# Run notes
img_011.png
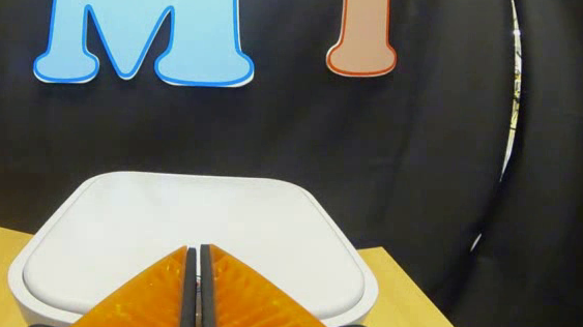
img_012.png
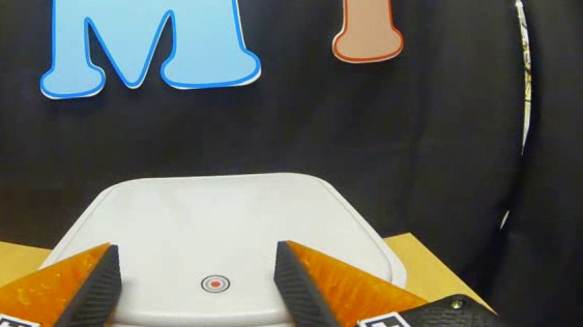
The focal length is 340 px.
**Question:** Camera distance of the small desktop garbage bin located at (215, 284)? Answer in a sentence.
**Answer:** The small desktop garbage bin located at (215, 284) has a depth from the camera of 16.2 centimeters.

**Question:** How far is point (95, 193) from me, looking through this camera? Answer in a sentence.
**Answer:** The estimated depth of point (95, 193) from the camera is 49.7 centimeters.

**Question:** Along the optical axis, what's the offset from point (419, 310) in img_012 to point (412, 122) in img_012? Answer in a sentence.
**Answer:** Point (412, 122) in img_012 sits deeper in the scene than point (419, 310) in img_012, by 55.3 centimeters.

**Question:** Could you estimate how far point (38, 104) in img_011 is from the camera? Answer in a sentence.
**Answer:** The depth of point (38, 104) in img_011 is 40.7 centimeters.

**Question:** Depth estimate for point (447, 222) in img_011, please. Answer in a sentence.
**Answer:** In camera coordinates, point (447, 222) in img_011 has a depth of 73.7 centimeters.

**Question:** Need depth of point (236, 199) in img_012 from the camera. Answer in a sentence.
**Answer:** The distance from the camera to point (236, 199) in img_012 is 26.7 centimeters.

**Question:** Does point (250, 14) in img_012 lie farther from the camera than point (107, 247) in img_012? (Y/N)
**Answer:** Y

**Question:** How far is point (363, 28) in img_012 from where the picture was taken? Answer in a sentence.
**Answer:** Seen from the camera, point (363, 28) in img_012 lies at a depth of 52.6 centimeters.

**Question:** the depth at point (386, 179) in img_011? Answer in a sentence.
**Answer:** By my estimate, point (386, 179) in img_011 is 69.7 centimeters from the camera.

